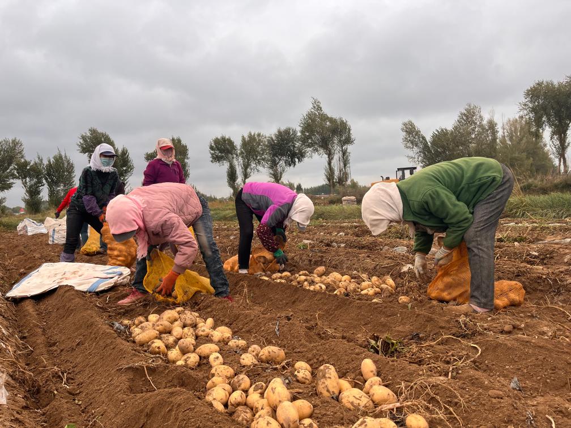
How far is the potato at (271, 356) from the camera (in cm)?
234.2
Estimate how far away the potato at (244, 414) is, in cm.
180.5
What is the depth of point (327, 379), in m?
1.95
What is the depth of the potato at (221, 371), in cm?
217.8
